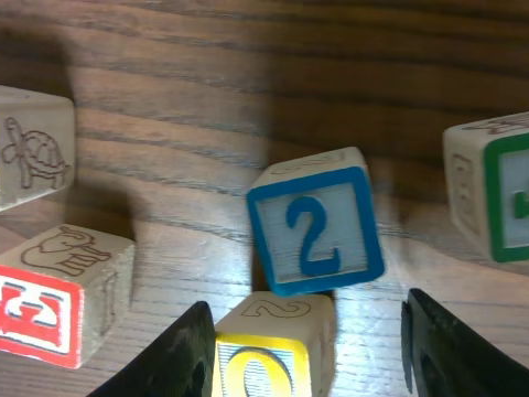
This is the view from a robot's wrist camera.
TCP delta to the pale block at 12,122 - 76 mm to the left, then 50 mm up, then 21 mm forward
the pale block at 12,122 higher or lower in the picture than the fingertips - higher
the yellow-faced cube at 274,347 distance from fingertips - 9 mm
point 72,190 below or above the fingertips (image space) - above
